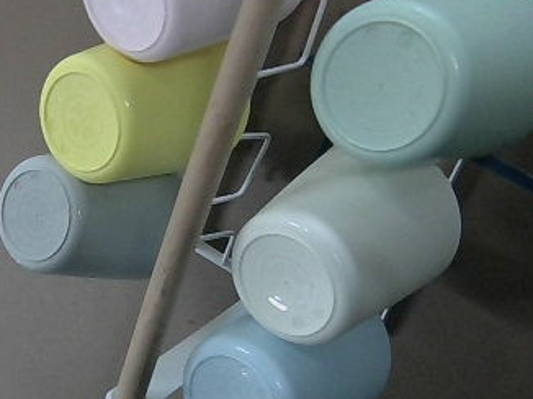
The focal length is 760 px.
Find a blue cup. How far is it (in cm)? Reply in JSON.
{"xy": [285, 388], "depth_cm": 31.3}
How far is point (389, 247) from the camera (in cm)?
29.9
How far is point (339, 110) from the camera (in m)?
0.274
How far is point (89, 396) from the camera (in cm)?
61.0
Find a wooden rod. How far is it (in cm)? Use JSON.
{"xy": [214, 159], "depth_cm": 28.7}
